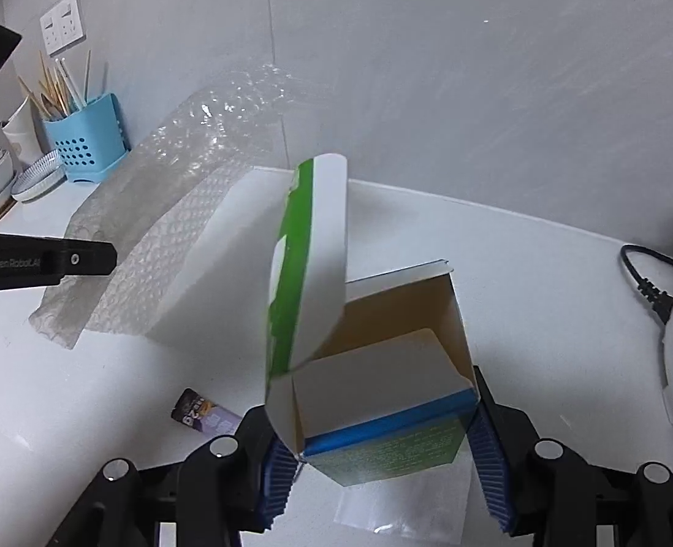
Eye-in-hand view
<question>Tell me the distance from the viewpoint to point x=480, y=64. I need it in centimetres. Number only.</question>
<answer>27.8</answer>
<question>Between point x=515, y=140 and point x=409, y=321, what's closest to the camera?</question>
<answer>point x=409, y=321</answer>
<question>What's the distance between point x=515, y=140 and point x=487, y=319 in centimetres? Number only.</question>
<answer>17.4</answer>
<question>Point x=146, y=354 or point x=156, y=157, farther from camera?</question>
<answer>point x=146, y=354</answer>
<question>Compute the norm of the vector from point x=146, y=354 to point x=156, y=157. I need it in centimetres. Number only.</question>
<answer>17.8</answer>
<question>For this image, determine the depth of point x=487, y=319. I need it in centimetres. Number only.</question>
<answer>27.8</answer>
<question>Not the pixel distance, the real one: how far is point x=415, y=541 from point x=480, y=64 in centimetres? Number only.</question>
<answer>36.4</answer>
